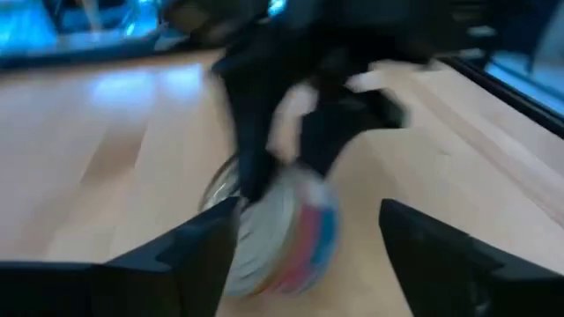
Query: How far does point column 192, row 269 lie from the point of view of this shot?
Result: Approx. 0.063 metres.
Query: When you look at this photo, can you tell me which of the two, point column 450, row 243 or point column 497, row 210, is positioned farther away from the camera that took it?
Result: Point column 497, row 210.
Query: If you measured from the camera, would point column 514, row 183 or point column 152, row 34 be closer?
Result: Point column 514, row 183.
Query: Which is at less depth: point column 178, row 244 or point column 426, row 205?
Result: Point column 178, row 244.
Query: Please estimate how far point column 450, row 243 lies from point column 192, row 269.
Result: Approx. 0.062 metres.
